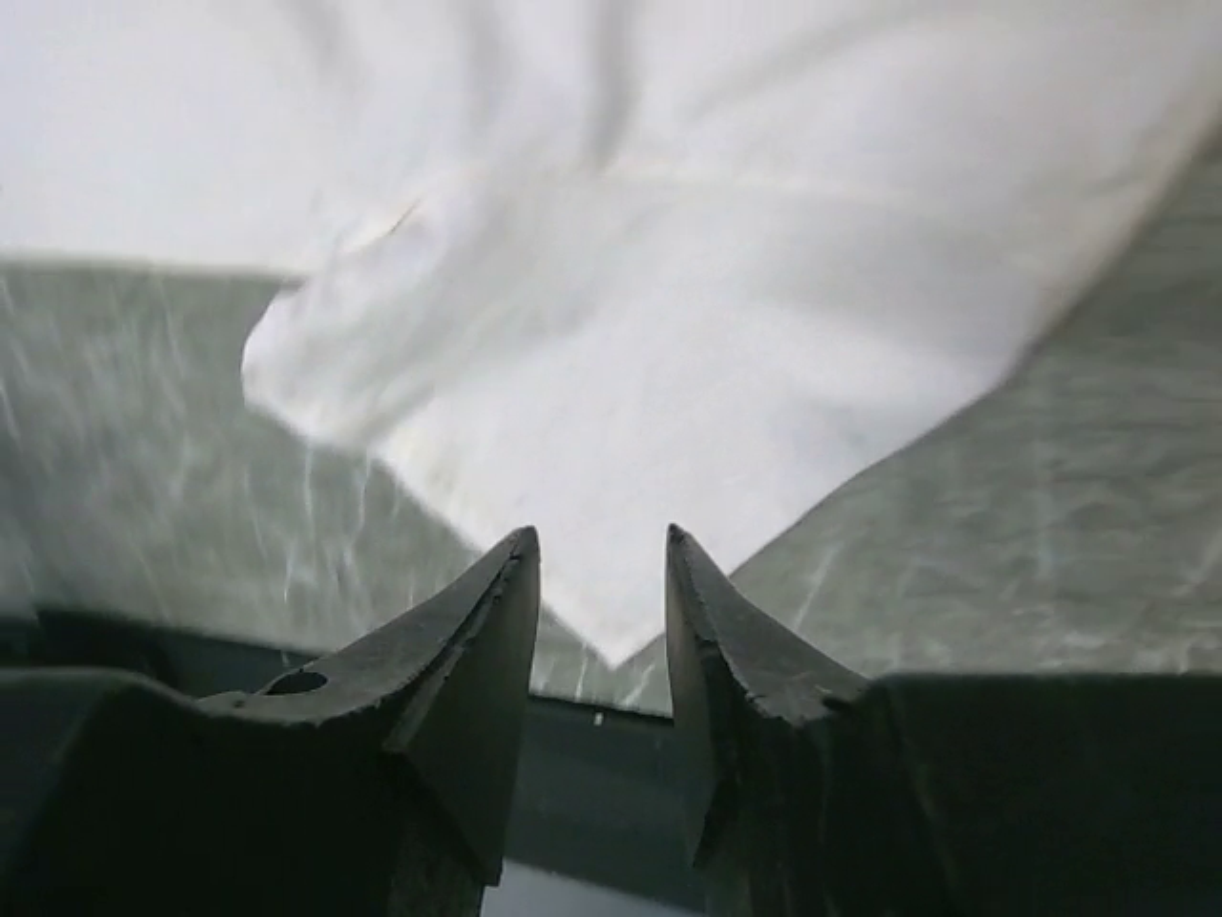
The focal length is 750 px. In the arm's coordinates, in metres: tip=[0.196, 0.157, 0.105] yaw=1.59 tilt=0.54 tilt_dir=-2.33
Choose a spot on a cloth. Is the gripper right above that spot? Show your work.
Cloth: pixel (659, 262)
Where the gripper would land: (734, 374)
Offset right in the image ≈ -0.024 m
Offset up in the image ≈ 0.031 m
Image right, in the arm's axes = (cos(yaw), sin(yaw)) = (cos(1.59), sin(1.59)) = (-0.019, 1.000)
Image up, in the arm's axes = (-sin(yaw), cos(yaw)) = (-1.000, -0.019)
Move = offset right * image right + offset up * image up = -0.024 * (-0.019, 1.000) + 0.031 * (-1.000, -0.019) = (-0.031, -0.025) m
New position = tip + move = (0.196, 0.157) + (-0.031, -0.025) = (0.165, 0.132) m
Distance to move = sqrt((-0.031)^2 + (-0.025)^2) = 0.040 m
Lined up (within 0.02 m)? 0.040 >= 0.02, so no
